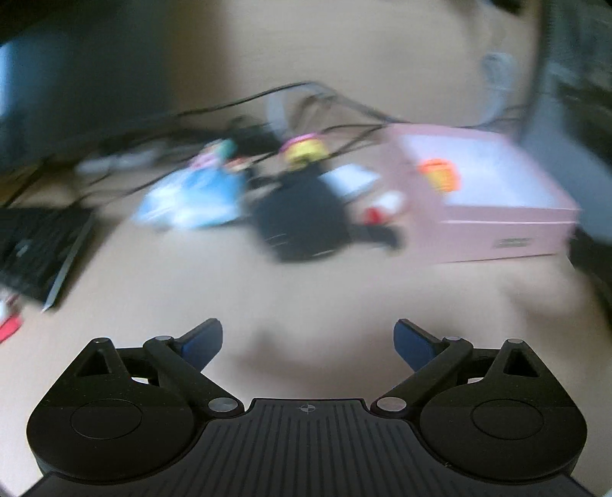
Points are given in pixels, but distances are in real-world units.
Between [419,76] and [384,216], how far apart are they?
264 millimetres

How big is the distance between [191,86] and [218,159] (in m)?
0.17

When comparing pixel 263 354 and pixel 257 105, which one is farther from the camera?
pixel 257 105

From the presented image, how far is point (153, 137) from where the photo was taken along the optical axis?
416 mm

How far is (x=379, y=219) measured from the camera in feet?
1.02

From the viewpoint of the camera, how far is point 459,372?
7.8cm

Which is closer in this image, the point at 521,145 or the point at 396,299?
the point at 396,299

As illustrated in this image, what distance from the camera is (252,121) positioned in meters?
0.43

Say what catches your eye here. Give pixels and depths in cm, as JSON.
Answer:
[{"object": "pink box", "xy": [497, 225], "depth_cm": 22.1}]

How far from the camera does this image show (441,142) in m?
0.36

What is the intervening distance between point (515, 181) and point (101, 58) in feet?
1.95

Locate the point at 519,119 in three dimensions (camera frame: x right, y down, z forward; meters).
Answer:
(0.388, -0.246, 0.372)

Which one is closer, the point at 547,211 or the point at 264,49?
the point at 547,211

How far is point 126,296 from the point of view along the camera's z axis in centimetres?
23.1

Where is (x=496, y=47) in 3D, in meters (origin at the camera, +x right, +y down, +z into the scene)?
(0.320, -0.349, 0.306)

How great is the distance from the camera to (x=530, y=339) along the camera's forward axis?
194 mm

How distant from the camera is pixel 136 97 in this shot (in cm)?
26.6

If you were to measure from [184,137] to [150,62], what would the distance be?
184 mm
